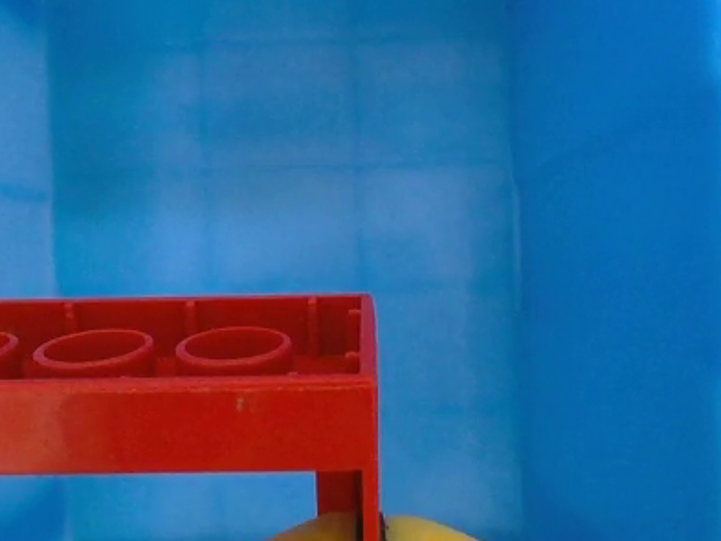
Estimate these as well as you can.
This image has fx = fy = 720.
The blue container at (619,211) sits 4.8 inches from the camera.
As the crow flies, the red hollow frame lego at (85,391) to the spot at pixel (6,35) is 5.6 inches.
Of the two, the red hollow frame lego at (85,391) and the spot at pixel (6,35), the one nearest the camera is the red hollow frame lego at (85,391).
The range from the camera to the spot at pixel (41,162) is 7.4 inches.
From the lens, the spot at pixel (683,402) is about 3.9 inches away.
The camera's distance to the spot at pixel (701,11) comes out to 3.6 inches.
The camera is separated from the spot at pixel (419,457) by 7.7 inches.
